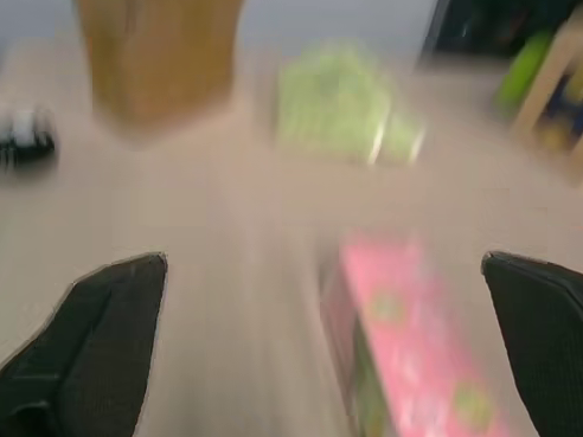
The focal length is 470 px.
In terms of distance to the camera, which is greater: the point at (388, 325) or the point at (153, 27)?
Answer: The point at (153, 27).
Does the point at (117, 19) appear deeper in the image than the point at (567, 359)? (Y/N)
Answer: Y.
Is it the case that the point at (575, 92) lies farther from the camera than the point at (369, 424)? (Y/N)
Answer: Y.
